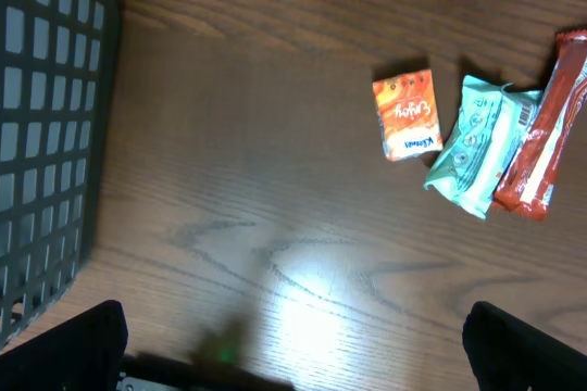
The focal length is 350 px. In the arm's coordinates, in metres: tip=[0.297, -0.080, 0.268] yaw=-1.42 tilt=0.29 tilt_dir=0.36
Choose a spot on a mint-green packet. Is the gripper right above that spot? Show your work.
Mint-green packet: pixel (498, 112)
Spot straight below the gripper: (310, 182)
Offset right in the picture ≈ 0.161 m
Offset up in the picture ≈ 0.070 m
Picture right, in the arm's axes = (cos(yaw), sin(yaw)) = (cos(-1.42), sin(-1.42)) = (0.150, -0.989)
Picture up, in the arm's axes = (-sin(yaw), cos(yaw)) = (0.989, 0.150)
Move = offset right × picture right + offset up × picture up = 0.161 × (0.150, -0.989) + 0.070 × (0.989, 0.150) = (0.093, -0.149) m
Target = tip + move = (0.297, -0.080) + (0.093, -0.149) = (0.390, -0.229) m
Length of the move = √(0.093² + (-0.149)²) = 0.176 m
Lined up (within 0.02 m)? 0.176 ≥ 0.02, so no
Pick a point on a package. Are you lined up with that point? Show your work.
Package: pixel (406, 101)
Spot straight below the gripper: (310, 182)
Offset right in the picture ≈ 0.085 m
Offset up in the picture ≈ 0.079 m
Picture right, in the arm's axes = (cos(yaw), sin(yaw)) = (cos(-1.42), sin(-1.42)) = (0.150, -0.989)
Picture up, in the arm's axes = (-sin(yaw), cos(yaw)) = (0.989, 0.150)
Move = offset right × picture right + offset up × picture up = 0.085 × (0.150, -0.989) + 0.079 × (0.989, 0.150) = (0.091, -0.072) m
Target = tip + move = (0.297, -0.080) + (0.091, -0.072) = (0.388, -0.152) m
Length of the move = √(0.091² + (-0.072)²) = 0.116 m
Lined up (within 0.02 m)? 0.116 ≥ 0.02, so no
